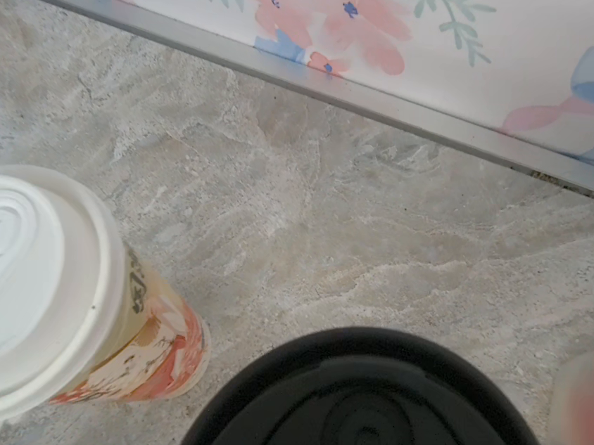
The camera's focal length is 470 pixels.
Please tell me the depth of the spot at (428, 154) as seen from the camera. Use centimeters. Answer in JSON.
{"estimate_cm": 37.5}
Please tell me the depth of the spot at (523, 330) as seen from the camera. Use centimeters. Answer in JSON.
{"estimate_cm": 31.5}
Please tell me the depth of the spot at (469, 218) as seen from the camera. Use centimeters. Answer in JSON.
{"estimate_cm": 35.1}
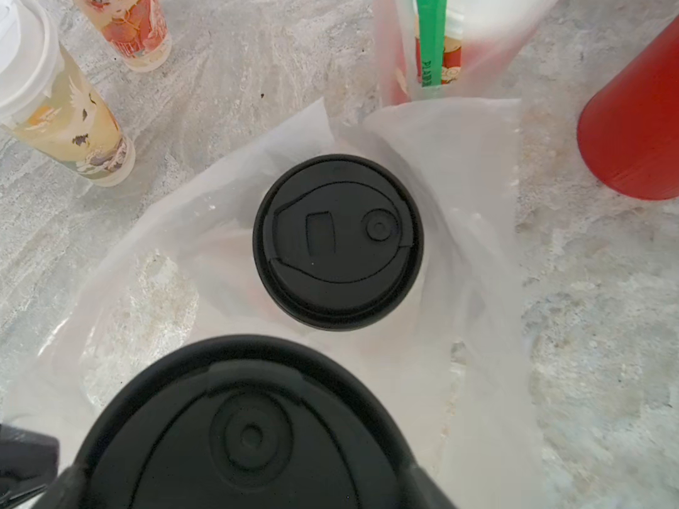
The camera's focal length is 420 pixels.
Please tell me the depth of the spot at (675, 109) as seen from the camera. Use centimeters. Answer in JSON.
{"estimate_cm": 33.2}
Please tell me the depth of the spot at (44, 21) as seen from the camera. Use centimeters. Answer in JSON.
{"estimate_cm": 25.3}
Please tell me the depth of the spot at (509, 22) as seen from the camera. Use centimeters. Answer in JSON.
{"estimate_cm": 24.5}
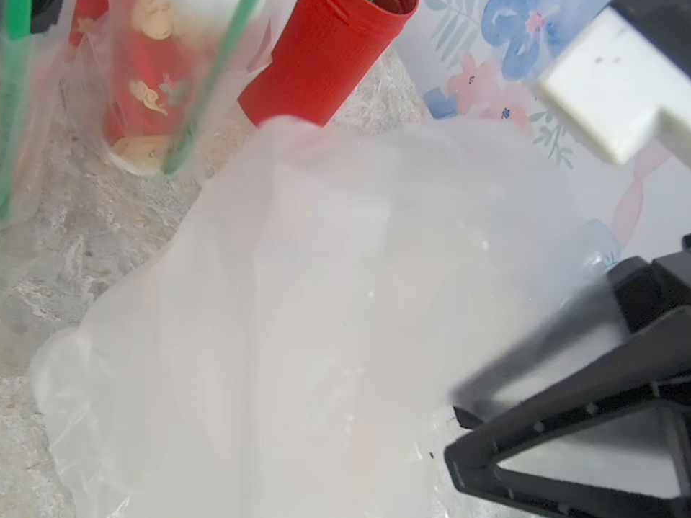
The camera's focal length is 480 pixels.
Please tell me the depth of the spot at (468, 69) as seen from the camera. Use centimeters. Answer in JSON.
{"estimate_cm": 72.8}
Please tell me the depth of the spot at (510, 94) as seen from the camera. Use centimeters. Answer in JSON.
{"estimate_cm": 70.1}
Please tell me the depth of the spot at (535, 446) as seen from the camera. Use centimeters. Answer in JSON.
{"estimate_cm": 15.0}
